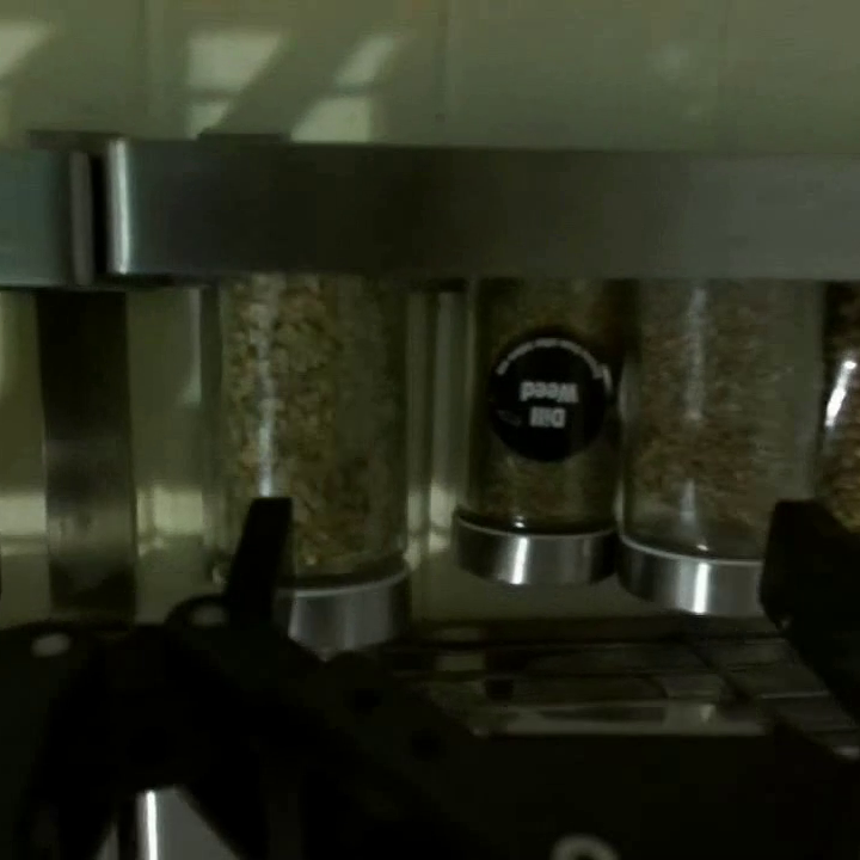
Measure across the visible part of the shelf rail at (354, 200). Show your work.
Actual size ≈ 2.3 cm
Endpoints: (354, 146), (355, 272)
Size in the image = √((355 − 354)² + (272 − 146)²) = 126 px
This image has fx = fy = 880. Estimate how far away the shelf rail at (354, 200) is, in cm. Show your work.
Distance from the camera = focal length × actual size ÷ size in the image = 880 × 2.3 ÷ 126 = 16.1 cm
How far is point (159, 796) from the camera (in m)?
0.178
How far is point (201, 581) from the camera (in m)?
0.258
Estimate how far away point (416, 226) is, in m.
0.164
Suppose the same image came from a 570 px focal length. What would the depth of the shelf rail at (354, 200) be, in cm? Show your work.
Distance from the camera = focal length × actual size ÷ size in the image = 570 × 2.3 ÷ 126 = 10.4 cm
